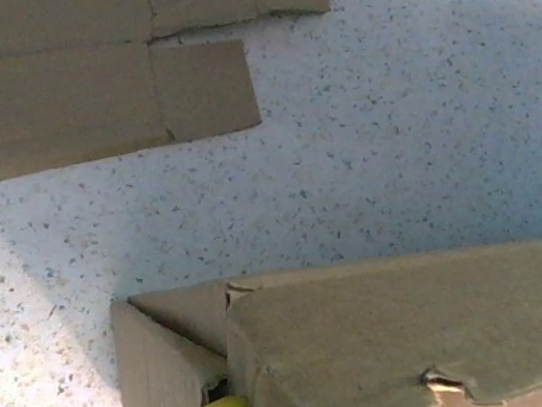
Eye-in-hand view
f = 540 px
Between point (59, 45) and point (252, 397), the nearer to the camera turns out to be point (252, 397).
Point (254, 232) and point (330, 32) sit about 11.5 centimeters from each other.
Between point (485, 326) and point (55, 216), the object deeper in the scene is point (55, 216).
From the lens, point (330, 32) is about 29.5 centimeters away.
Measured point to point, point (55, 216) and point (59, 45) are 7.5 centimeters apart.
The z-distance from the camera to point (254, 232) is 27.2 centimeters.
